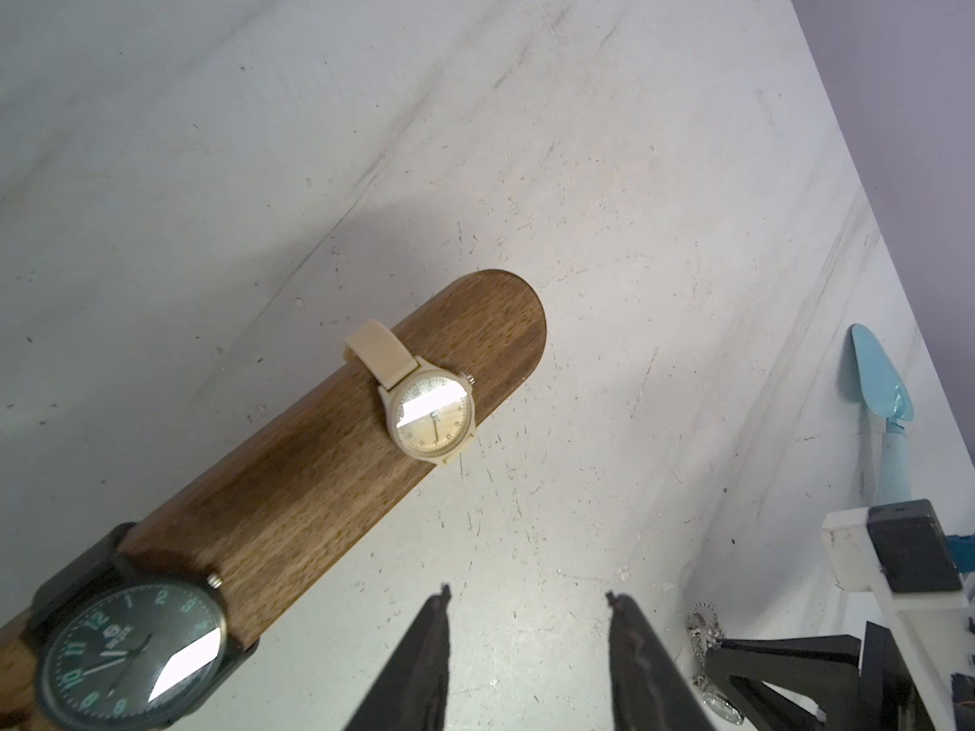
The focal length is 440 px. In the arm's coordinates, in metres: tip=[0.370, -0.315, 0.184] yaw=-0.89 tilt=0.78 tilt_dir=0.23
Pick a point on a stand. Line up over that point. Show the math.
Stand: at (297, 487)
Where the gripper would land: (417, 531)
Offset right in the picture ~ -0.053 m
Offset up in the picture ~ 0.025 m
Picture right, in the arm's axes = (cos(yaw), sin(yaw)) = (cos(-0.89), sin(-0.89)) = (0.629, -0.777)
Picture up, in the arm's axes = (-sin(yaw), cos(yaw)) = (0.777, 0.629)
Move = offset right * picture right + offset up * picture up = -0.053 * (0.629, -0.777) + 0.025 * (0.777, 0.629) = (-0.014, 0.057) m
Goal = tip + move = (0.370, -0.315) + (-0.014, 0.057) = (0.356, -0.258) m
Distance to move = sqrt((-0.014)**2 + 0.057**2) = 0.059 m
Lined up before the move (within 0.02 m)? 0.059 >= 0.02, so no
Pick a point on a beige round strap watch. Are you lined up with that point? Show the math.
Beige round strap watch: at (431, 408)
Where the gripper would land: (417, 531)
Offset right in the picture ~ -0.012 m (measured in the arm's xy plane; from this camera angle, the point appears right of the landing spot)
Offset up in the picture ~ 0.051 m
Picture right, in the arm's axes = (cos(yaw), sin(yaw)) = (cos(-0.89), sin(-0.89)) = (0.629, -0.777)
Picture up, in the arm's axes = (-sin(yaw), cos(yaw)) = (0.777, 0.629)
Move = offset right * picture right + offset up * picture up = -0.012 * (0.629, -0.777) + 0.051 * (0.777, 0.629) = (0.032, 0.041) m
Goal = tip + move = (0.370, -0.315) + (0.032, 0.041) = (0.402, -0.274) m
Distance to move = sqrt(0.032**2 + 0.041**2) = 0.052 m
Lined up (within 0.02 m)? 0.052 >= 0.02, so no
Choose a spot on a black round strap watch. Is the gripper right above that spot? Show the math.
Black round strap watch: at (126, 658)
Where the gripper would land: (417, 531)
Offset right in the picture ~ -0.091 m
Offset up in the picture ~ -0.017 m
Picture right, in the arm's axes = (cos(yaw), sin(yaw)) = (cos(-0.89), sin(-0.89)) = (0.629, -0.777)
Picture up, in the arm's axes = (-sin(yaw), cos(yaw)) = (0.777, 0.629)
Move = offset right * picture right + offset up * picture up = -0.091 * (0.629, -0.777) + (-0.017) * (0.777, 0.629) = (-0.070, 0.060) m
Goal = tip + move = (0.370, -0.315) + (-0.070, 0.060) = (0.300, -0.255) m
Distance to move = sqrt((-0.070)**2 + 0.060**2) = 0.092 m
Lined up (within 0.02 m)? 0.092 >= 0.02, so no
